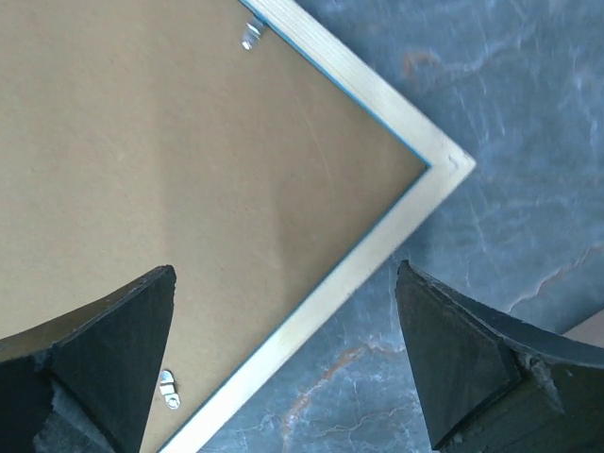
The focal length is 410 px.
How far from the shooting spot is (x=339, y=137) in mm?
215

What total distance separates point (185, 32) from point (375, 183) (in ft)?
0.426

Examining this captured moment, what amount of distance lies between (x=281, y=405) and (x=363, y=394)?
48 mm

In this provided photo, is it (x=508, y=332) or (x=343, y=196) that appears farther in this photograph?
(x=343, y=196)

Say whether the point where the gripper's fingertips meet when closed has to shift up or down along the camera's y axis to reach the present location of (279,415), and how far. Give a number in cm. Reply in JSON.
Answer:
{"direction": "down", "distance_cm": 9.2}

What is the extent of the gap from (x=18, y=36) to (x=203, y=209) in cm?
14.7

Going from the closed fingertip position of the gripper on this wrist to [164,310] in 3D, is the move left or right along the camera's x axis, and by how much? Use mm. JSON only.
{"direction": "left", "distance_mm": 39}

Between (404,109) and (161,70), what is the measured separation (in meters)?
0.130

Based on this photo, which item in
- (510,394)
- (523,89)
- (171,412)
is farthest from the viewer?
(171,412)

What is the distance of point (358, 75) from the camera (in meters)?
0.202

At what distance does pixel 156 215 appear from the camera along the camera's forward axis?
0.738 feet

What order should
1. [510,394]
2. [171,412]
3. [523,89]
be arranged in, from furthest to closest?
[171,412], [523,89], [510,394]

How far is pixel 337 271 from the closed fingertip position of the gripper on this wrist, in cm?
6.4

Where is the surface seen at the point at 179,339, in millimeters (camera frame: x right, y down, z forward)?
(-70, 64, 229)

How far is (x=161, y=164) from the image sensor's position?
0.222 m

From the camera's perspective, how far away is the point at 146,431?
0.237 m

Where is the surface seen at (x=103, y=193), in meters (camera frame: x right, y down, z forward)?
(-0.113, -0.018, 0.227)

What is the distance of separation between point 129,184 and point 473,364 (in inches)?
7.81

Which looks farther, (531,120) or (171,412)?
(171,412)

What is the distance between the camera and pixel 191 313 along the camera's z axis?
0.228m

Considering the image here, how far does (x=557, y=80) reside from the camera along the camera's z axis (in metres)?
0.206

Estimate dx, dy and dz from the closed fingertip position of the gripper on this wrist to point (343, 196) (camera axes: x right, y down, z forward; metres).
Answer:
(0.028, -0.033, 0.066)

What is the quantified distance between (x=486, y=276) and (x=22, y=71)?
0.282 meters

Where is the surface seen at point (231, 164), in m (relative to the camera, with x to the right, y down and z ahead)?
(-0.038, -0.033, 0.219)

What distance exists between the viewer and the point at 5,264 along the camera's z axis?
0.237 m

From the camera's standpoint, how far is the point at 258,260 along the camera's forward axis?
22.3 cm

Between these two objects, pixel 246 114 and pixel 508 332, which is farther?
pixel 246 114
